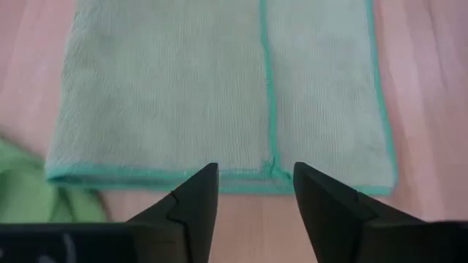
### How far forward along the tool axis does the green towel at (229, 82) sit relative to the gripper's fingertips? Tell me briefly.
88 millimeters in the pointing direction.

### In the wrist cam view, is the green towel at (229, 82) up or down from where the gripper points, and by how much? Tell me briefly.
Just 30 millimeters up.

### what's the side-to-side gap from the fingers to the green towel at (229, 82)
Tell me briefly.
About 15 millimeters to the left.

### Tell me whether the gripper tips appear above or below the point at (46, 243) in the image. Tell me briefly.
In the image, the gripper tips are above the point at (46, 243).

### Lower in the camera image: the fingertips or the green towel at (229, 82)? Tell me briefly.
The fingertips are lower in the camera image.

